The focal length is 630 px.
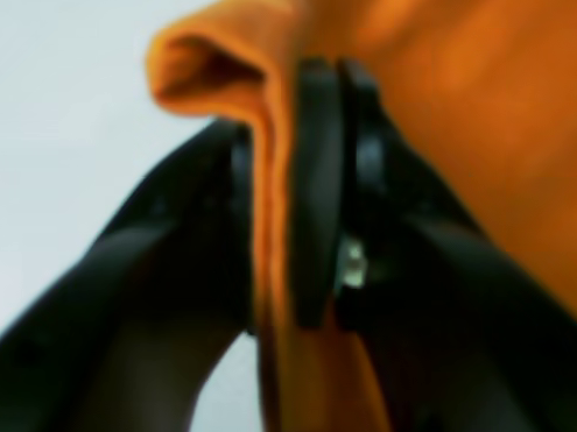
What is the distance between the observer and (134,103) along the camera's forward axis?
0.216m

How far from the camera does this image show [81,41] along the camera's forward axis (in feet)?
0.723

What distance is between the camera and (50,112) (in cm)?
21.3

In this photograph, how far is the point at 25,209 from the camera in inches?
8.02

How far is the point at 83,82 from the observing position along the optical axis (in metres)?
0.216

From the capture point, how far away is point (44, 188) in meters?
0.206

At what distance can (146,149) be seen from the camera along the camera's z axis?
0.693 ft

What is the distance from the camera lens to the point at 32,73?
216mm
